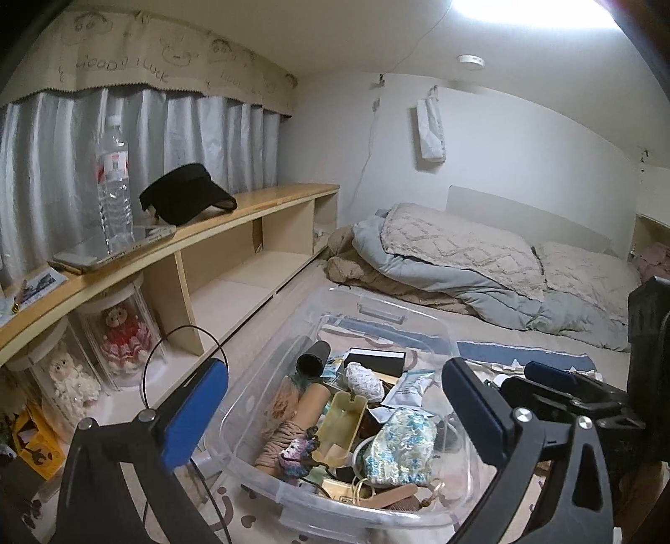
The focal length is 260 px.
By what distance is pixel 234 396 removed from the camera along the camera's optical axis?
0.228m

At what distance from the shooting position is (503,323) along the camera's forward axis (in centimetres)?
77.0

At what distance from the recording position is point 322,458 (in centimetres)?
27.9

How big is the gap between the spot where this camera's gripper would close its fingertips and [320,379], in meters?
0.315

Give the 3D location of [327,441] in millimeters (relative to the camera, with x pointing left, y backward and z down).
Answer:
(7, -307, 214)

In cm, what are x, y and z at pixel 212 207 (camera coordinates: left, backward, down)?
(30.0, -56.8, -19.5)

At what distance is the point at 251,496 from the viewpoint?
27.2cm

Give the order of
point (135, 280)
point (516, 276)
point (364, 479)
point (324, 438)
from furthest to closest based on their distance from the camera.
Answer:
point (516, 276), point (135, 280), point (324, 438), point (364, 479)

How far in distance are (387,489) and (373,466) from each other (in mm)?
38

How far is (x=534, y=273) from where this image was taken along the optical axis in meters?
0.762

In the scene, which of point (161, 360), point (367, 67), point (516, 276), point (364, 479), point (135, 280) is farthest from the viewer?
point (367, 67)

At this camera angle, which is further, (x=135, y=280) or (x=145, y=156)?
(x=145, y=156)

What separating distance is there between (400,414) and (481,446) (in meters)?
0.261

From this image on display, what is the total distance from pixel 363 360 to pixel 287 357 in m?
0.172

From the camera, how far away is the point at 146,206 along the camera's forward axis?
1.490ft

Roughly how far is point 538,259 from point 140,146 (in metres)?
1.588

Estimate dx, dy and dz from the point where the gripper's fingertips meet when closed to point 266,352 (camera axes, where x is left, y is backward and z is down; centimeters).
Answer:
(7.9, -16.6, 4.6)

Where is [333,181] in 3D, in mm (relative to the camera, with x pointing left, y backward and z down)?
(-5, -1287, -555)

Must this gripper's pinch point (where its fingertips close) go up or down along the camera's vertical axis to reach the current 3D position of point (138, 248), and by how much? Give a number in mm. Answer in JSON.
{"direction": "up", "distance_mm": 92}

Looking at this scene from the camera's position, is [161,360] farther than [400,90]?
No

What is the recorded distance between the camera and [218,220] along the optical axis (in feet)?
1.640

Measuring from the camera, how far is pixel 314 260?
114.4cm

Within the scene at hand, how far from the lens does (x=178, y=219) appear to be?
1.395ft

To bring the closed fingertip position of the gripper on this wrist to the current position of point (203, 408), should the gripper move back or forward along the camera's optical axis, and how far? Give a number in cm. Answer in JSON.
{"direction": "back", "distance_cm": 4.6}

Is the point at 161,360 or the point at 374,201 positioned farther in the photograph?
the point at 374,201

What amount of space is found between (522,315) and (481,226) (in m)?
0.438

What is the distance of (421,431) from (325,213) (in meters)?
1.241
